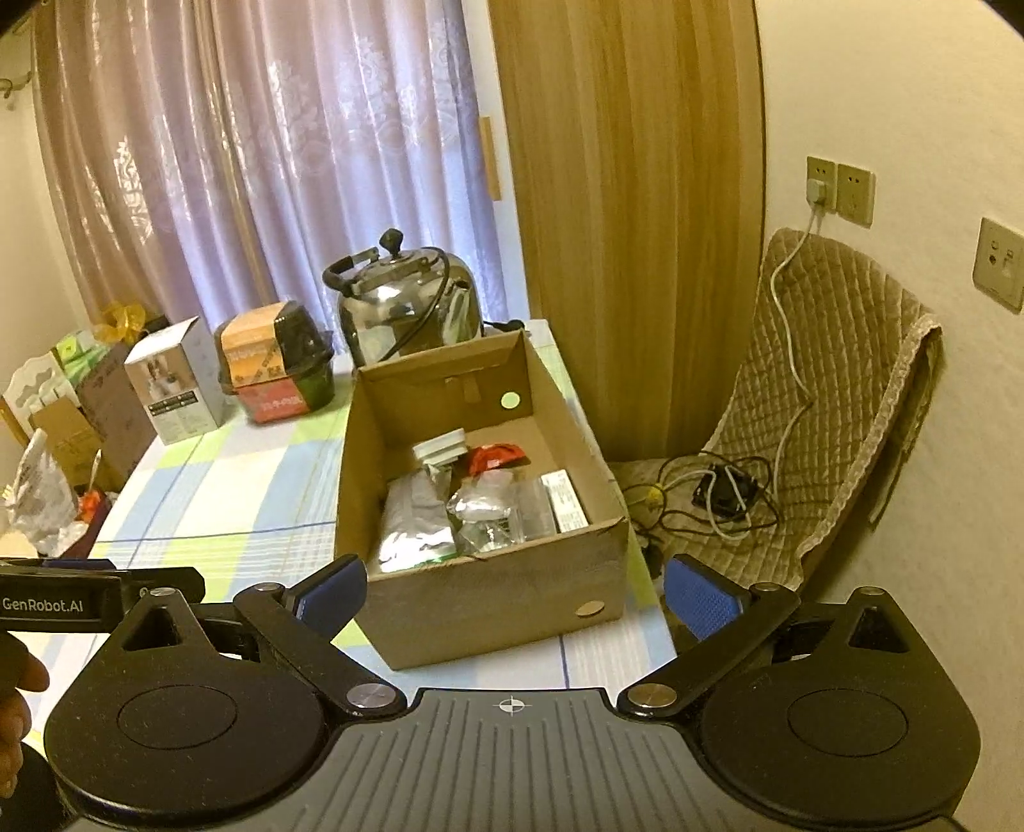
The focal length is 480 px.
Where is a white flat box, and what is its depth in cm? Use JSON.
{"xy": [442, 448], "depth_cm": 54.1}
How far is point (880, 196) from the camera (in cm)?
46.3
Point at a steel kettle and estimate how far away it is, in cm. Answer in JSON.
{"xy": [410, 308], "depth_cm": 64.0}
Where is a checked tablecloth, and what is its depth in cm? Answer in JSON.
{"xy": [212, 506], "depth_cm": 58.3}
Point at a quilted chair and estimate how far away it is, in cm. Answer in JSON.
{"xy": [826, 397], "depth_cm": 62.8}
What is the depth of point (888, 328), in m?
0.462
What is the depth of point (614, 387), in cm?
100.2
